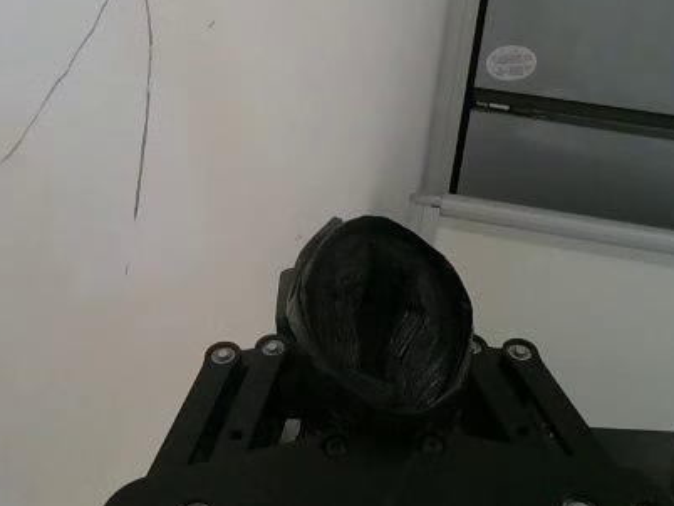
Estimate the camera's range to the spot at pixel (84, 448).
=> ~0.30 m
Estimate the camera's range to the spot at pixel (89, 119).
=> ~0.25 m
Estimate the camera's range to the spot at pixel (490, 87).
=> ~1.13 m
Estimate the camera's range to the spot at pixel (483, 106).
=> ~1.14 m
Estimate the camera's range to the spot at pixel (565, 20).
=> ~1.06 m
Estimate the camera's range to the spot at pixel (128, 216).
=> ~0.29 m
